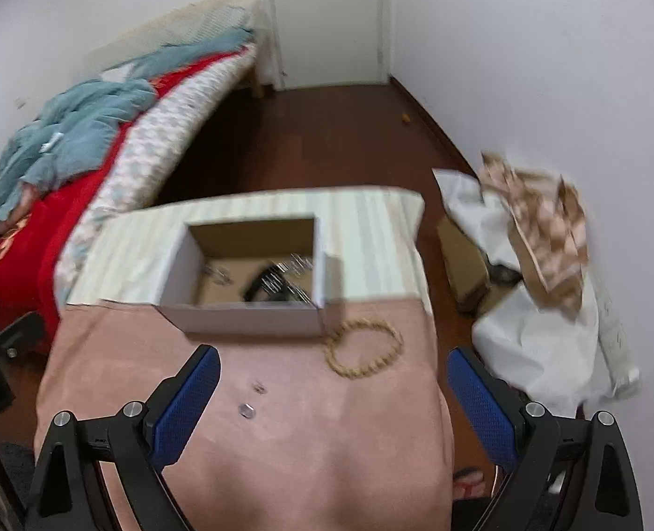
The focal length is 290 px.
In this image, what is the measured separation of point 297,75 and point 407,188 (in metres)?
1.536

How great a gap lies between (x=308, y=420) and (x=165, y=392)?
0.219m

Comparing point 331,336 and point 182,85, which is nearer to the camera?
point 331,336

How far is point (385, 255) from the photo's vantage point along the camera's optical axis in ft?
1.224

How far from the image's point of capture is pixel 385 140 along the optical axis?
1.397 metres

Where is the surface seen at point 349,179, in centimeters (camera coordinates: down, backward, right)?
(-36.8, -119.8, 9.6)

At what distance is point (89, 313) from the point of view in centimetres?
33.5

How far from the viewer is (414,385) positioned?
0.270 metres

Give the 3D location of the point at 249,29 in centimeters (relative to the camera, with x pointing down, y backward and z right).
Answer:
(-161.3, -142.8, -54.0)

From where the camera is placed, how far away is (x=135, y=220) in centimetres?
45.9

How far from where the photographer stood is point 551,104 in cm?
51.3

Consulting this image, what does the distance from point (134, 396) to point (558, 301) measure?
0.810m

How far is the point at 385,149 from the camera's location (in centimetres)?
134.1

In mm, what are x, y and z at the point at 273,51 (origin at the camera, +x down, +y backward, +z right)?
(-1637, -1736, -419)

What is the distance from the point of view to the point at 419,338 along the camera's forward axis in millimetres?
301

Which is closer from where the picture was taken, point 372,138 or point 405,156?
point 405,156

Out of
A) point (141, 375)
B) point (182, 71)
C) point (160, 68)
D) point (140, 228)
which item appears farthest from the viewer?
point (160, 68)

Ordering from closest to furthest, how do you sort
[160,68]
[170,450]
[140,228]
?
[170,450] → [140,228] → [160,68]

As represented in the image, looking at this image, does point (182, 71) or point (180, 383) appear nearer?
point (180, 383)

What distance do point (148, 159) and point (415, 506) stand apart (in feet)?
2.758

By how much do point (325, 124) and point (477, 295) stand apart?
130.5cm

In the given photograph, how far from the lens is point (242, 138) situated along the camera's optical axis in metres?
1.507

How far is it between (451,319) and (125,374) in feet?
2.615
